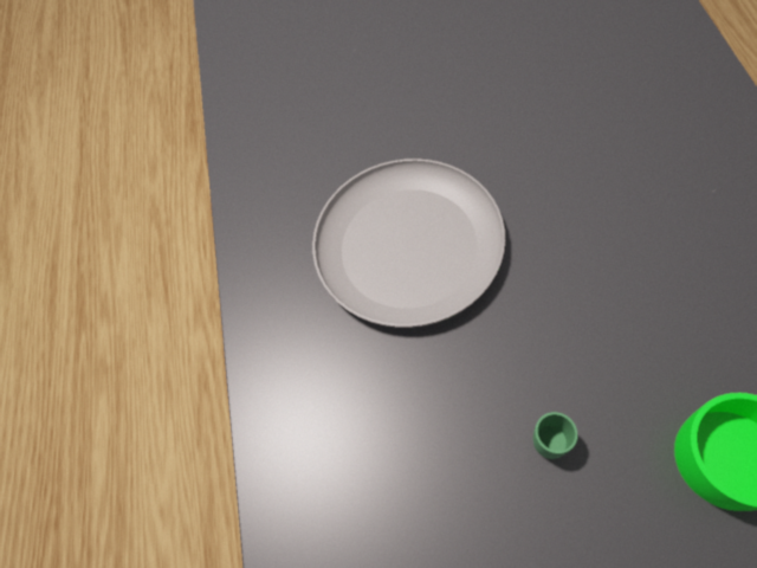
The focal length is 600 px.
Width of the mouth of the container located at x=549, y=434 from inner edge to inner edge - 1 inch
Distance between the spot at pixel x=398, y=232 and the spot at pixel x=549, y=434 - 10 inches
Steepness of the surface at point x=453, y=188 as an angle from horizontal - 23°
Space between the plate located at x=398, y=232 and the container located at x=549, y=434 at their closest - 5 inches
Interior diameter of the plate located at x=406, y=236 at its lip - 7 inches
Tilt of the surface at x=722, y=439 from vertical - 90°
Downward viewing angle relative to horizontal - 63°
